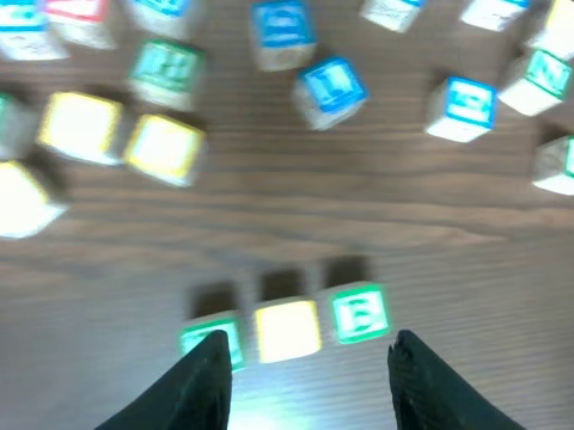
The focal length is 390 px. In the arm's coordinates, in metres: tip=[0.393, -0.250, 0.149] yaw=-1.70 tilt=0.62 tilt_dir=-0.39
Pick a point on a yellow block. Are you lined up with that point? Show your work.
Yellow block: pixel (287, 320)
Where the gripper would land if lowered vertically: (264, 306)
Offset right in the picture ≈ 0.013 m
Offset up in the picture ≈ -0.007 m
Picture right, in the arm's axes = (cos(yaw), sin(yaw)) = (cos(-1.70), sin(-1.70)) = (-0.129, -0.992)
Picture up, in the arm's axes = (-sin(yaw), cos(yaw)) = (0.992, -0.129)
Move = offset right · picture right + offset up · picture up = 0.013 · (-0.129, -0.992) + (-0.007) · (0.992, -0.129) = (-0.009, -0.012) m
Target = tip + move = (0.393, -0.250) + (-0.009, -0.012) = (0.384, -0.262) m
Length of the move = √((-0.009)² + (-0.012)²) = 0.015 m
Lined up (within 0.02 m)? 0.015 < 0.02, so yes
